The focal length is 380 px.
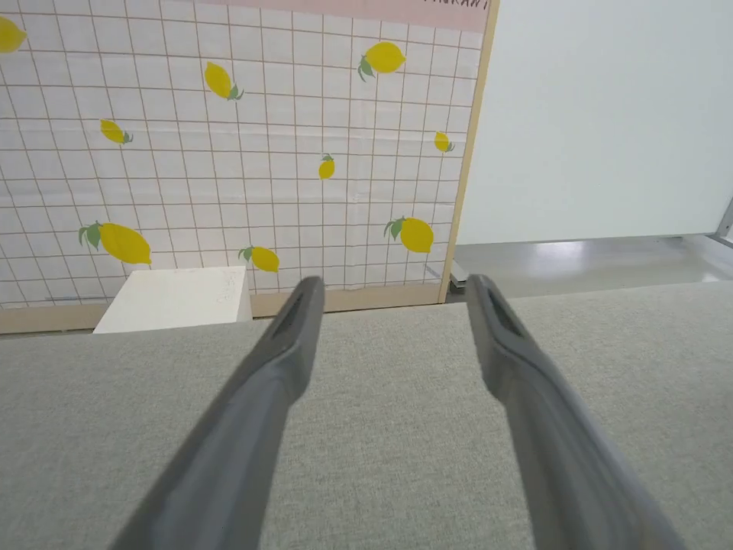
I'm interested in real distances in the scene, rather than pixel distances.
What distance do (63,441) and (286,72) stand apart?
60.5cm

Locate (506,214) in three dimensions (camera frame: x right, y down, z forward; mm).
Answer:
(405, -177, 1050)

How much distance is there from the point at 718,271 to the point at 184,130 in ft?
5.52

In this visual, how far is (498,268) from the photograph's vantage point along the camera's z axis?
1169 millimetres

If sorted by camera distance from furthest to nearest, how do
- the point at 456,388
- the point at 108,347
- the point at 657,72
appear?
the point at 657,72 > the point at 108,347 > the point at 456,388

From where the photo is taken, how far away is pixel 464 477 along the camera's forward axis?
19.6 centimetres

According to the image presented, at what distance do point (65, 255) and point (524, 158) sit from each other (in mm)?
1072

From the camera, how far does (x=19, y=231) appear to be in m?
0.68

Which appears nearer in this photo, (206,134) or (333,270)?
(206,134)

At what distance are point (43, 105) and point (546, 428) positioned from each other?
2.655 ft

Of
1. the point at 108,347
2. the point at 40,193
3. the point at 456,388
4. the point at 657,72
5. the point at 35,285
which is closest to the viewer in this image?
the point at 456,388

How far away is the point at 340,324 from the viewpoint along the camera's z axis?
318 millimetres

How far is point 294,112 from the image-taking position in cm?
65.8

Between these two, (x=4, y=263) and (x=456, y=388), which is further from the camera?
(x=4, y=263)

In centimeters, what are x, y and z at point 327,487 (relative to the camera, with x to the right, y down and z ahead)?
(-2.0, 10.7, 18.9)

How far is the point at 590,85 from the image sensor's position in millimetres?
897

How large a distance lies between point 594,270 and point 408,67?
0.94 meters

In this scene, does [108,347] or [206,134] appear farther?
[206,134]

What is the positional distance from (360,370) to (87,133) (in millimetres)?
654

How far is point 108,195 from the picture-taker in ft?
2.21

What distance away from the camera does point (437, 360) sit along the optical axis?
0.28 m

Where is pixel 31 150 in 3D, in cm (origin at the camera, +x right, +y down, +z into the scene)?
(-55.9, -20.9, 60.8)

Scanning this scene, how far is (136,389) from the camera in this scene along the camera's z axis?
24.2 cm
